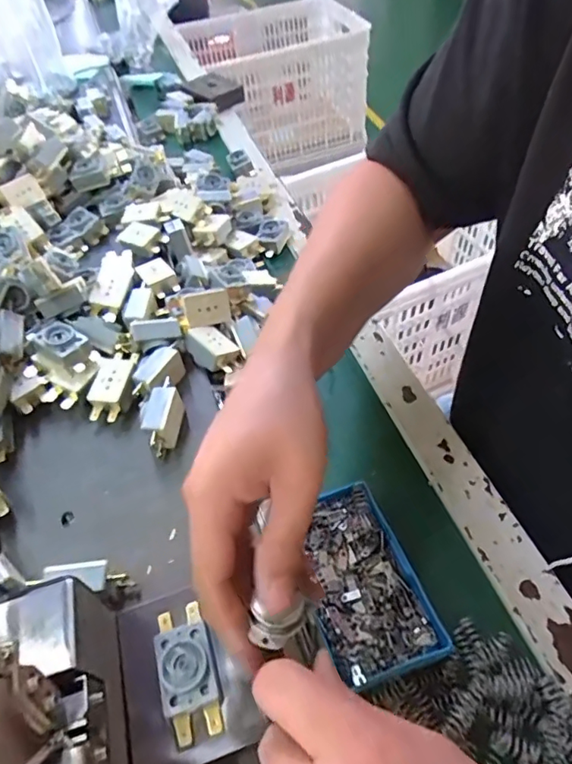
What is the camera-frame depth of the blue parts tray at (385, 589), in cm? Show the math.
Edges: (322, 494), (411, 672)
Real span across the view ≈ 12.4 cm
Apparent span = √((411 − 322)² + (672 − 494)²) = 199 px
Focal length ≈ 510 px
Distance from the camera = focal length × real span ÷ apparent span = 510 × 12.4 ÷ 199 = 31.8 cm
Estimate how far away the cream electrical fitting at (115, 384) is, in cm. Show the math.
Edges: (117, 354), (107, 423)
Real span across the view ≈ 5.4 cm
Apparent span = √((117 − 107)² + (423 − 354)²) = 70 px
Distance from the camera = focal length × real span ÷ apparent span = 510 × 5.4 ÷ 70 = 39.3 cm
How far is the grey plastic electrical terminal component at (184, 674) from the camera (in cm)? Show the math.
Edges: (167, 611), (191, 747)
Real span across the view ≈ 6.9 cm
Apparent span = √((191 − 167)² + (747 − 611)²) = 138 px
Distance from the camera = focal length × real span ÷ apparent span = 510 × 6.9 ÷ 138 = 25.5 cm
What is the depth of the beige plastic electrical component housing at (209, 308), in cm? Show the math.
Edges: (183, 312), (230, 303)
Real span across the view ≈ 4.0 cm
Apparent span = √((230 − 183)² + (312 − 303)²) = 48 px
Distance from the camera = focal length × real span ÷ apparent span = 510 × 4.0 ÷ 48 = 42.5 cm
